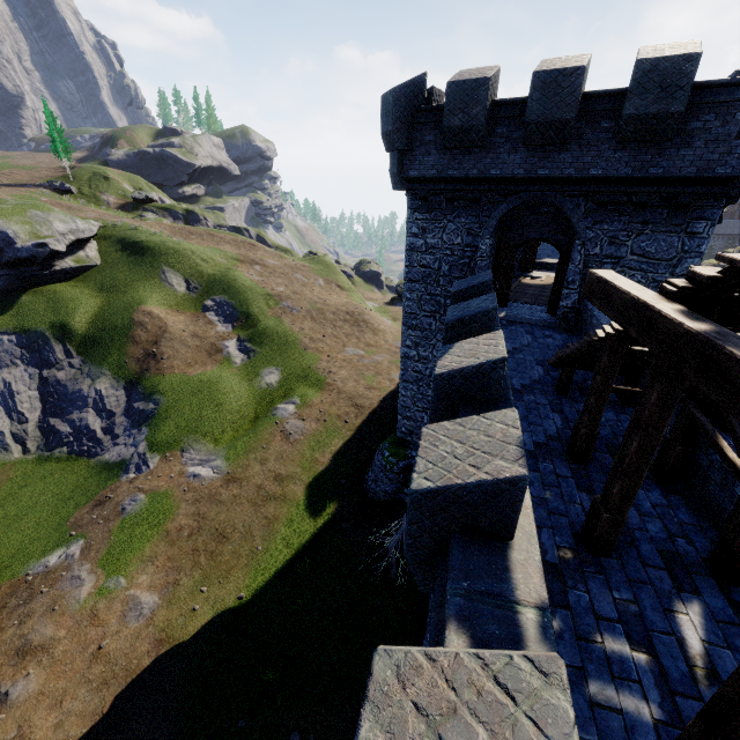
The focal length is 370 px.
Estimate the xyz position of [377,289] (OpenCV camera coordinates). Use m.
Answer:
(1.47, -15.75, 72.50)

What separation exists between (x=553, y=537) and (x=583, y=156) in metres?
11.2

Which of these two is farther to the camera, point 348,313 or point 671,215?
point 348,313

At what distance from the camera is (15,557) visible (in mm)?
20391

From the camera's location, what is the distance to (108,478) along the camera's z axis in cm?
2466

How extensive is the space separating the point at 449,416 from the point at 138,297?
128 feet

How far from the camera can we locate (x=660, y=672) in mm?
4023

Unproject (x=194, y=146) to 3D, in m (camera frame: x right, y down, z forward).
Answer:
(-36.22, -46.26, 76.50)

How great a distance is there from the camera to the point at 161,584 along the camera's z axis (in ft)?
54.6

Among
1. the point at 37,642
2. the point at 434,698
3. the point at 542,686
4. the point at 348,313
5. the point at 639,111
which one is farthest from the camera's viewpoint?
the point at 348,313

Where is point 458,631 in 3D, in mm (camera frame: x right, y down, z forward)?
(811, 2401, 3393)

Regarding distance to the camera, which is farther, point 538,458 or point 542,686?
point 538,458

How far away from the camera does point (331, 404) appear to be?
27109 millimetres

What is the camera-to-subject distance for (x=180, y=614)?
50.5 ft

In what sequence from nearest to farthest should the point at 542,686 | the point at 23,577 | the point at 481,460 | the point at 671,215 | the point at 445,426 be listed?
the point at 542,686 → the point at 481,460 → the point at 445,426 → the point at 671,215 → the point at 23,577

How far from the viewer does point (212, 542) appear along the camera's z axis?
60.3 ft

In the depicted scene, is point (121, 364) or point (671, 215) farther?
point (121, 364)

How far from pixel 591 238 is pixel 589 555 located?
1074 cm

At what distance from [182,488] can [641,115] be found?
1005 inches

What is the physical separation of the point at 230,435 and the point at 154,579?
10.7 meters

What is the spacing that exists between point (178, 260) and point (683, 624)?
47052 mm

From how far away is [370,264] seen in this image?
71625 millimetres

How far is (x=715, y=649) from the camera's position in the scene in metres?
4.20
